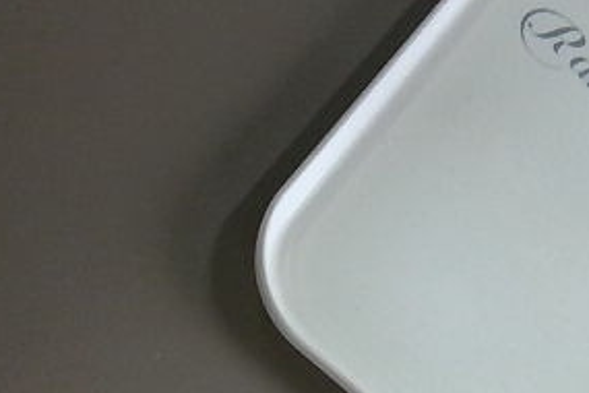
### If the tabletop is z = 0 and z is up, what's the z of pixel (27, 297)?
0.0 cm

